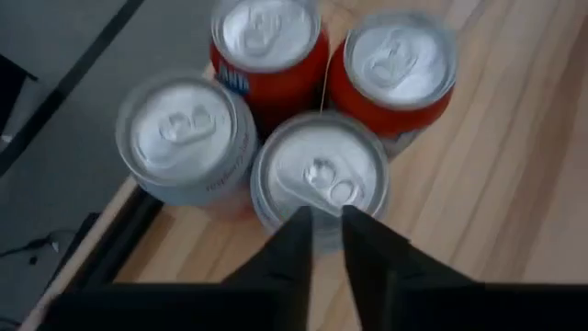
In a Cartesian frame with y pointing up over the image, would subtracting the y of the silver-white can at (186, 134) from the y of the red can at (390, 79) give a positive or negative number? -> positive
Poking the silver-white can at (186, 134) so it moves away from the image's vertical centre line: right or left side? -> right
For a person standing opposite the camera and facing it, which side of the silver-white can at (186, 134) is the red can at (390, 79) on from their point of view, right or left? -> left
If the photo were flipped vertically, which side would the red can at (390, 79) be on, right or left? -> right
